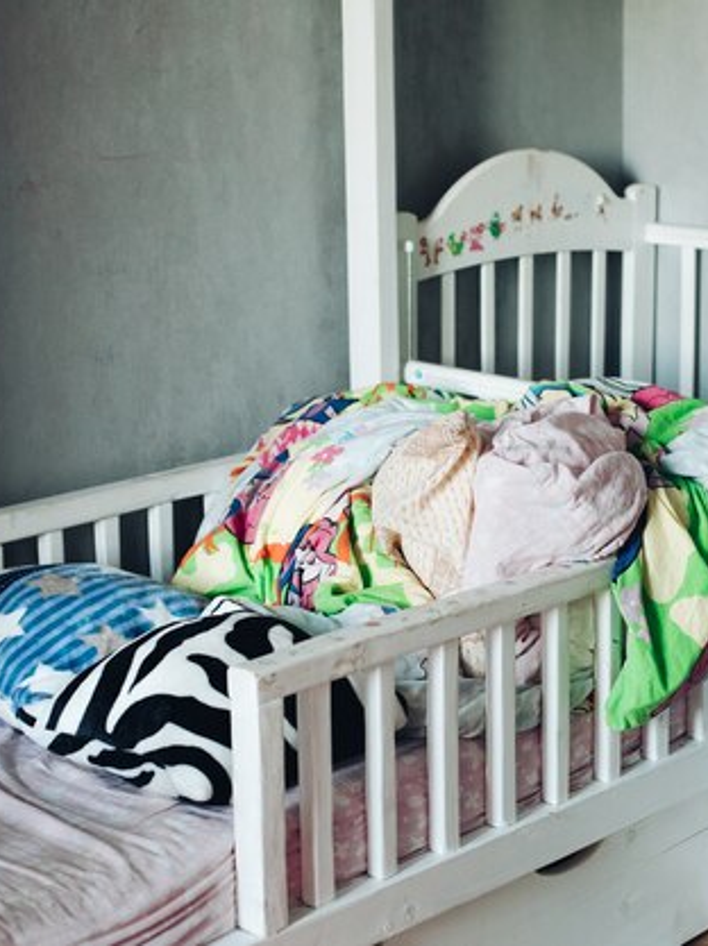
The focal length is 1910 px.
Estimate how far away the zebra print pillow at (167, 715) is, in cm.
204.5
